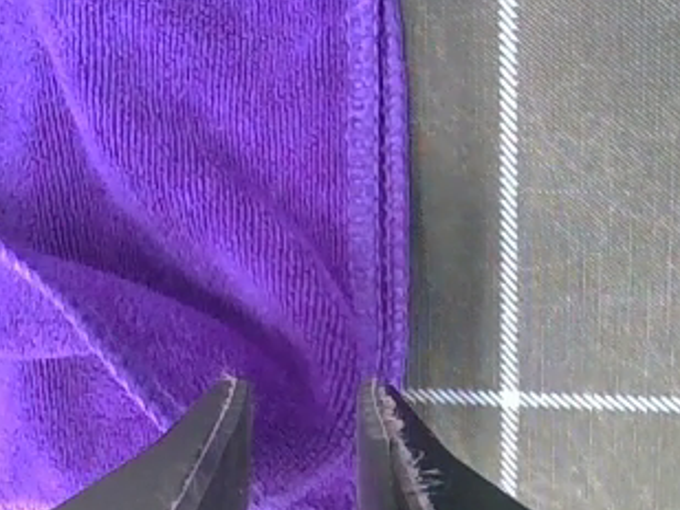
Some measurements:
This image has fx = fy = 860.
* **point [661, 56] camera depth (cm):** 15.7
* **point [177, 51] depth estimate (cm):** 17.4
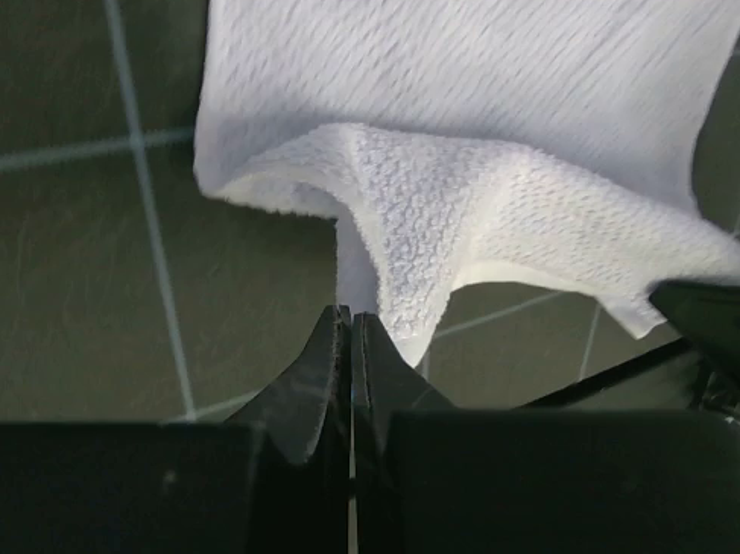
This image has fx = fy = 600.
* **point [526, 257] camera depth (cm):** 23.7
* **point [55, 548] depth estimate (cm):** 3.0
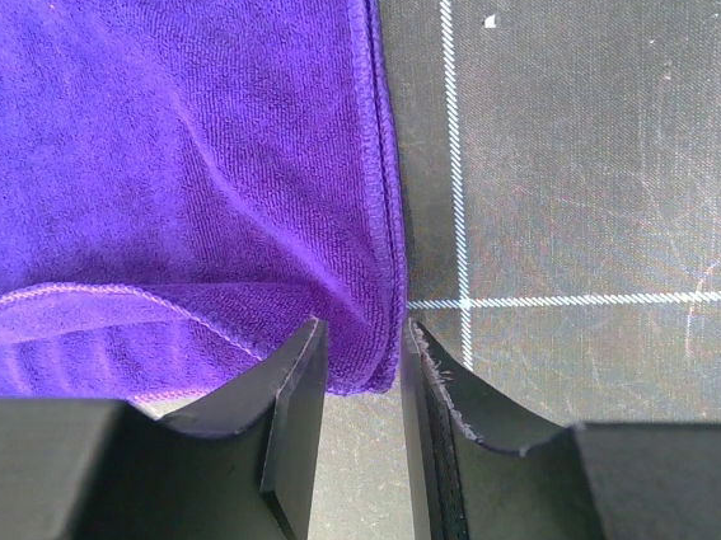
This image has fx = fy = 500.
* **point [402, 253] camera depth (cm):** 16.9
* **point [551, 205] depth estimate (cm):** 15.8
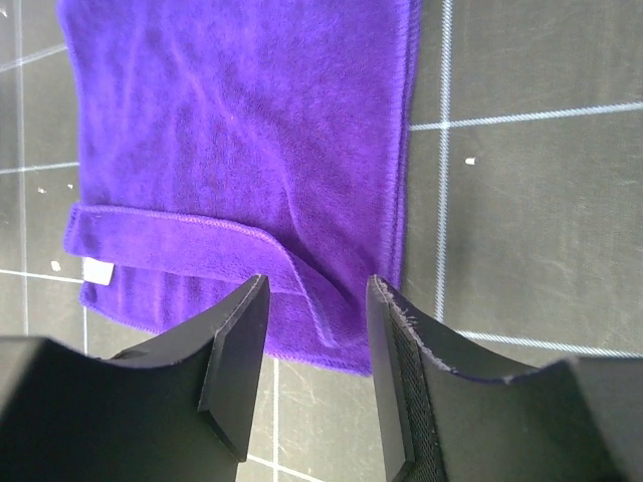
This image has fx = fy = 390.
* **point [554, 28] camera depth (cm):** 18.0
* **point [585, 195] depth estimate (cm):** 17.6
